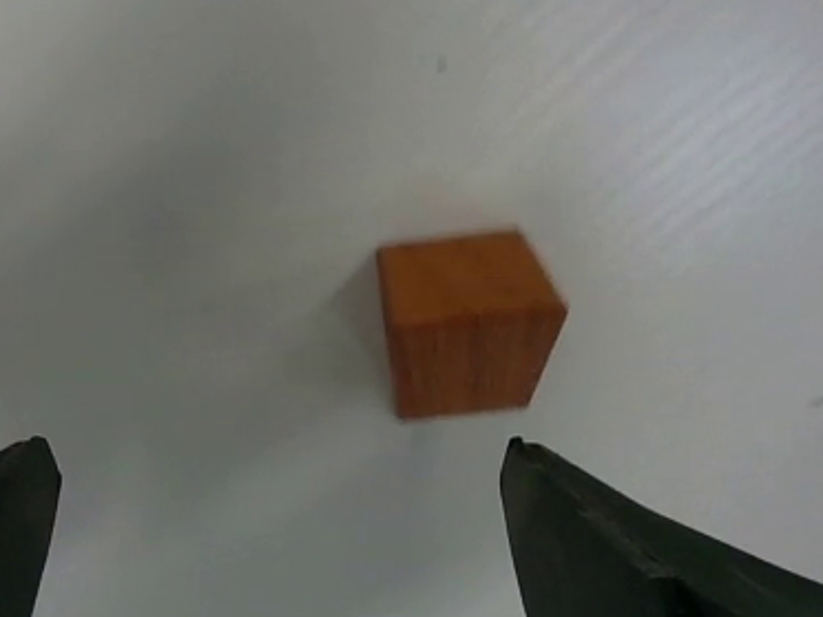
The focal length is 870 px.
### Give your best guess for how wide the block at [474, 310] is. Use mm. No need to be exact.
29 millimeters.

